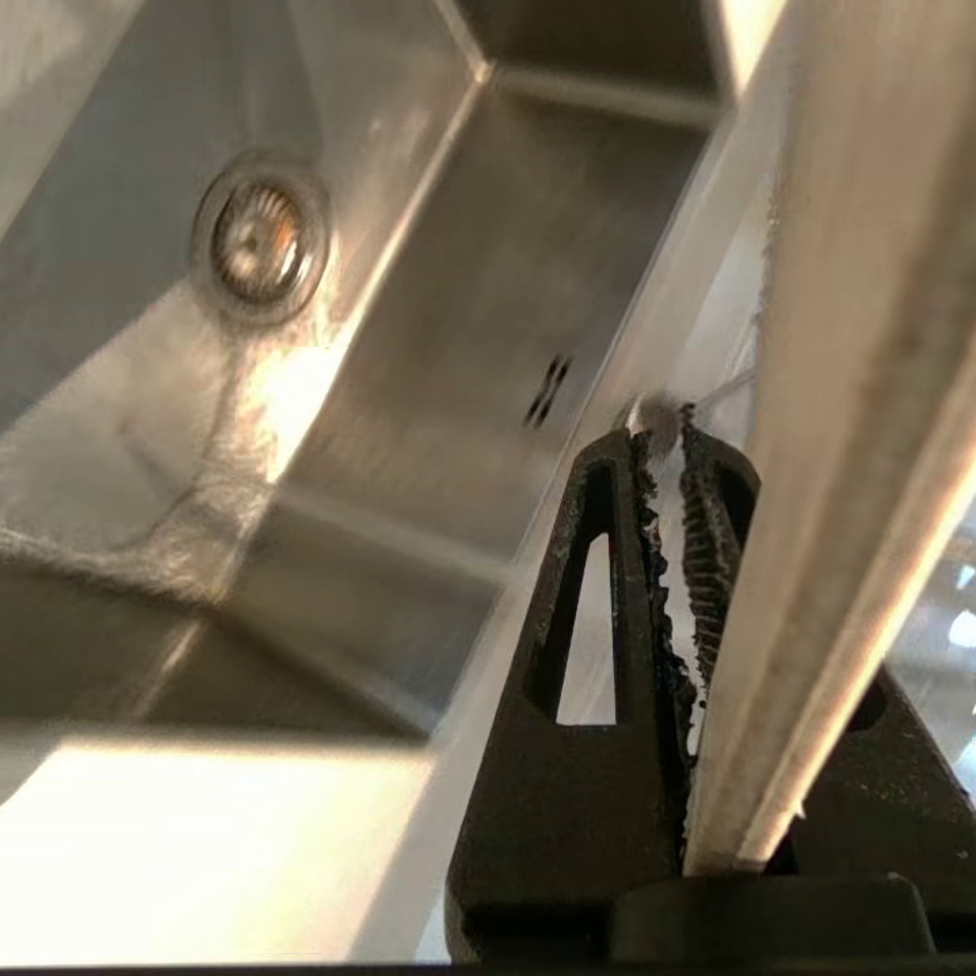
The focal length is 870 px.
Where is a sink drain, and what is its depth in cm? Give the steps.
Position in the image: (259, 239)
Edges: (240, 320), (281, 157)
Apparent size = √((281 − 240)² + (320 − 157)²) = 168 px
Physical size ≈ 10.8 cm
Distance = focal length × physical size ÷ apparent size = 870 × 10.8 ÷ 168 = 55.9 cm
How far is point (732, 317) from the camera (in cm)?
69.7
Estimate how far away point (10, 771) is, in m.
0.277
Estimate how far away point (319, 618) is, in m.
0.614
